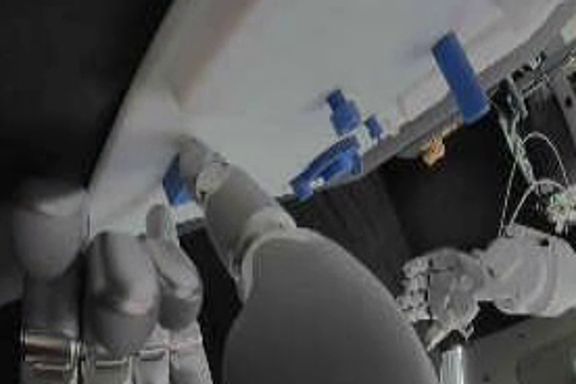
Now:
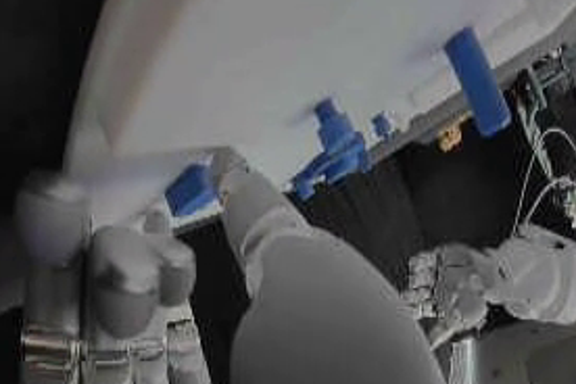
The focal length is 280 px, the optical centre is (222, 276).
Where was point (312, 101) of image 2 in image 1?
[324, 91]
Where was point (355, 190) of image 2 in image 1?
[343, 205]
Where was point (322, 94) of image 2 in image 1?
[332, 86]
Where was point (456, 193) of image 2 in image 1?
[442, 203]
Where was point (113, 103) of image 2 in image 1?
[180, 65]
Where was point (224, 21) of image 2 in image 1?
[281, 6]
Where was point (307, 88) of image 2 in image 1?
[322, 77]
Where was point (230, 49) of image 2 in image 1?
[279, 30]
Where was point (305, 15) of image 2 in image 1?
[332, 11]
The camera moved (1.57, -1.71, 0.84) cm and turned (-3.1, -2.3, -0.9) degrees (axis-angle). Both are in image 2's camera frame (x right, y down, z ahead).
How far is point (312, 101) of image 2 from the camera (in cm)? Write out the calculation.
In image 1: (324, 91)
Lens distortion: too large to triangulate
Depth by eye ≈ 9.2 cm
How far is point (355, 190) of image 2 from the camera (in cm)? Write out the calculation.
In image 1: (343, 205)
Lens distortion: too large to triangulate
Depth by eye ≈ 140.7 cm
